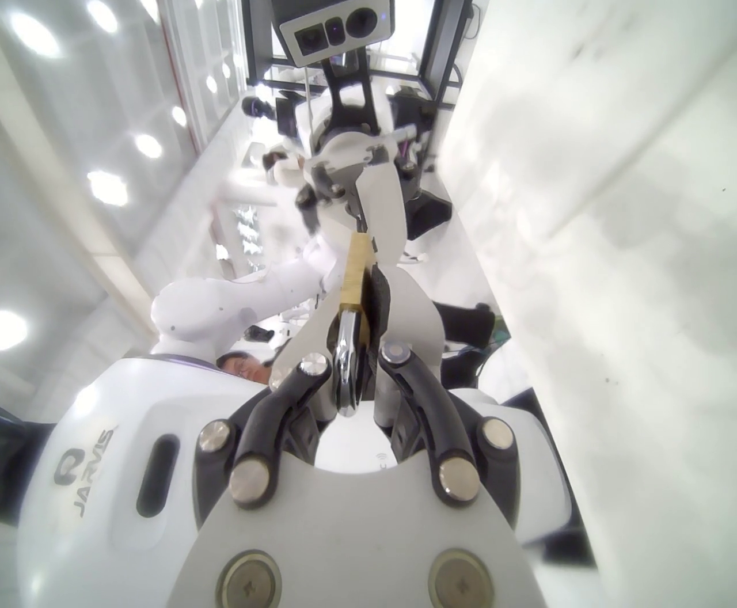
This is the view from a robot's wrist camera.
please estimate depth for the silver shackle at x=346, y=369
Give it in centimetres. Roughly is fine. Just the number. 9
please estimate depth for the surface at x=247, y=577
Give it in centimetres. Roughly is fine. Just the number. 5
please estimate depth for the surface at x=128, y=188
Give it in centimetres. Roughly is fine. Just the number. 307
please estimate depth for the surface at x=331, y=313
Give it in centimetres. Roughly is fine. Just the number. 10
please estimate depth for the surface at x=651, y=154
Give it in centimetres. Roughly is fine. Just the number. 16
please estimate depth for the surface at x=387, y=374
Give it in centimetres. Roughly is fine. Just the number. 8
